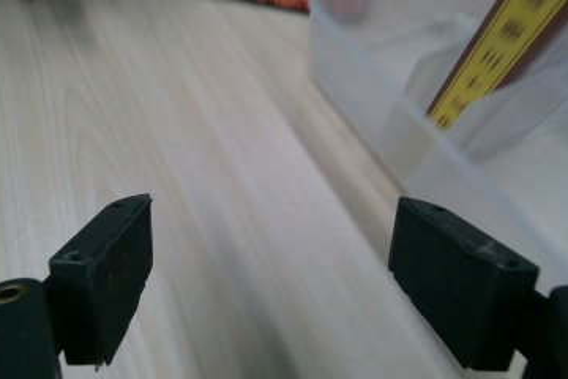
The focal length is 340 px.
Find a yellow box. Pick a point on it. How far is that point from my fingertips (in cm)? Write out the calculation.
Where the fingertips would meet: pixel (265, 209), depth ≈ 11.2 cm
Yellow box: pixel (496, 54), depth ≈ 12.5 cm
Ahead = object depth - fingertip depth = 12.5 - 11.2 = 1.3 cm
Right of the fingertips ≈ 8.6 cm
Down from the fingertips ≈ -5.6 cm
Straight-line distance = √(ahead² + right² + down²) = √(1.3² + 8.6² + (-5.6)²) = 10.3 cm
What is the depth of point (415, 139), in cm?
14.3
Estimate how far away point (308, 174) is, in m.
0.183
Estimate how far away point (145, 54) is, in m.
0.235
